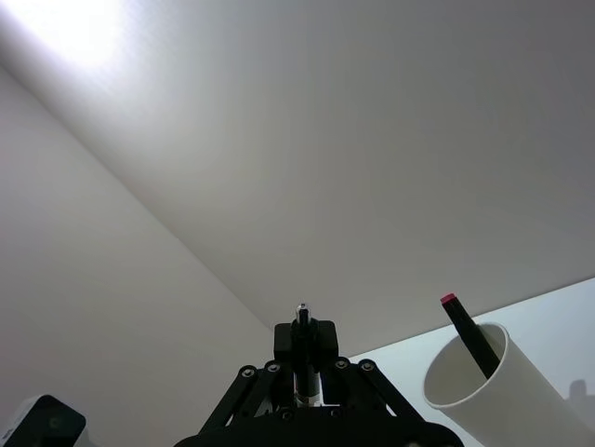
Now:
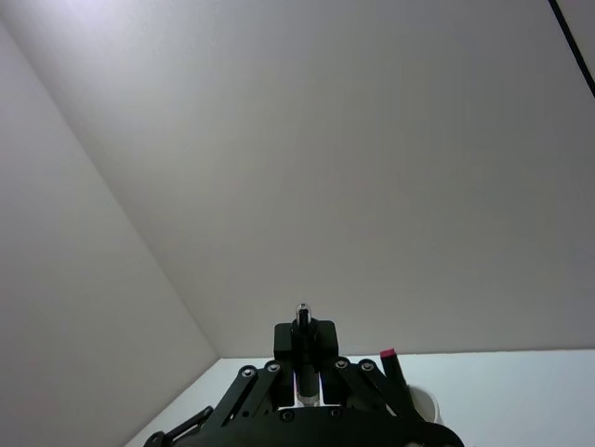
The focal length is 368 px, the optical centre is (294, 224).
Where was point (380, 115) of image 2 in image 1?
[382, 91]
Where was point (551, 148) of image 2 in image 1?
[554, 62]
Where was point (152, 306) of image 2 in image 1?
[235, 333]
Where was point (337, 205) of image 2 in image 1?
[370, 187]
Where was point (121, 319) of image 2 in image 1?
[210, 351]
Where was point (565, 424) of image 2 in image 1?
out of view
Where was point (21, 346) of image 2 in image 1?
[133, 390]
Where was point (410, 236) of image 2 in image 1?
[447, 194]
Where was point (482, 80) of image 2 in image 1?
[464, 24]
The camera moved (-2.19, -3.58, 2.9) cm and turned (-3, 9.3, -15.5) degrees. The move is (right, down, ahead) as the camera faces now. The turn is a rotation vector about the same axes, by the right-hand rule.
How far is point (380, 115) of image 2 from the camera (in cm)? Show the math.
In image 1: (382, 91)
Lens distortion: small
Corrected for the turn = (382, 91) rotated by (3, -9.3, 15.5) degrees = (357, 94)
Shift in x = 357 - 380 = -23 px
Pixels from centre = 357 - 294 = 63 px
Depth = (focal length · move right - pixels from centre · move ahead) / shift = (368 · (-2.19) - 63 · 2.9) / (-23) = (-805.92 - 182.7) / (-23) = -988.62 / (-23) = 43.0 cm
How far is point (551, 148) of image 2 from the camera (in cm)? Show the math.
In image 1: (554, 62)
Lens distortion: small
Corrected for the turn = (554, 62) rotated by (3, -9.3, 15.5) degrees = (509, 119)
Shift in x = 509 - 551 = -42 px
Pixels from centre = 509 - 294 = 215 px
Depth = (focal length · move right - pixels from centre · move ahead) / shift = (368 · (-2.19) - 215 · 2.9) / (-42) = (-805.92 - 623.5) / (-42) = -1429.42 / (-42) = 34.0 cm
